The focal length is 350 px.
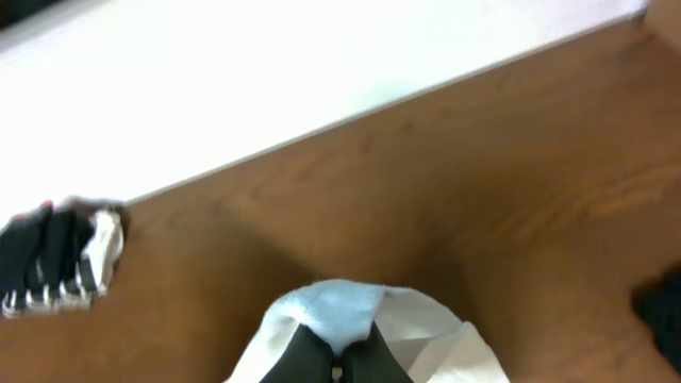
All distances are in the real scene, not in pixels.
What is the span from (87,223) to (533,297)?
817 millimetres

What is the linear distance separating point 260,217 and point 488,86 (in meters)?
0.51

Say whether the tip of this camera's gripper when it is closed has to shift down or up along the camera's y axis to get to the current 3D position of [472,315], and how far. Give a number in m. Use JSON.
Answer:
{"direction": "down", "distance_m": 0.137}

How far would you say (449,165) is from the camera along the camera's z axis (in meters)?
0.60

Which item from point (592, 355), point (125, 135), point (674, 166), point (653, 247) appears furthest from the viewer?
point (125, 135)

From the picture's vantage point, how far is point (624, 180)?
1.636ft

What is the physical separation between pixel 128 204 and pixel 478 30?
32.86 inches

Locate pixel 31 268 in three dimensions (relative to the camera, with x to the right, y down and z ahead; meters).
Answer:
(-0.559, 0.144, 0.625)

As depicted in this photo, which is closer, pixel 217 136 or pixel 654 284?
pixel 654 284

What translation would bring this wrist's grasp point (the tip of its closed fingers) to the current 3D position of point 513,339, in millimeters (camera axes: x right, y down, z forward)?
(228, 159, 347)

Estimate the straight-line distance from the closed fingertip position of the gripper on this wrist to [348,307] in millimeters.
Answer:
17

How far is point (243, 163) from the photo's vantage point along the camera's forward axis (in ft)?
2.50

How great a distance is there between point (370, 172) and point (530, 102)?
1.022ft

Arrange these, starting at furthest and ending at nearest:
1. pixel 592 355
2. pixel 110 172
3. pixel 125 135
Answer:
pixel 110 172 → pixel 125 135 → pixel 592 355

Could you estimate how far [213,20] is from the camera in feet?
1.71

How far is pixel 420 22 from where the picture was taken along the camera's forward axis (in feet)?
1.92

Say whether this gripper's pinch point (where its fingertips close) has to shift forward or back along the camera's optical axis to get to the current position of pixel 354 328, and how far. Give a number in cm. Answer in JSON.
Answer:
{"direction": "back", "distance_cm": 2.5}

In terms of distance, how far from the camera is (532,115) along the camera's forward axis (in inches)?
23.61

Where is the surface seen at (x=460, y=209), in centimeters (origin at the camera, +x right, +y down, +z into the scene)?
(19.8, 3.1, 55.5)

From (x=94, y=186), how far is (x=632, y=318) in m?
0.97

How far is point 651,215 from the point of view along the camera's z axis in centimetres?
46.5

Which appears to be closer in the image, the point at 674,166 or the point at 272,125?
the point at 674,166

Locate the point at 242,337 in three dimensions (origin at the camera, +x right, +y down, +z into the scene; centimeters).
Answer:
(-15.4, 23.9, 55.6)

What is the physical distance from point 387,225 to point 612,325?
318mm

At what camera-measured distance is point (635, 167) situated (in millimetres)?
503

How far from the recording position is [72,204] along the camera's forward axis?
78.5 cm

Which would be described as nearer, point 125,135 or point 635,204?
point 635,204
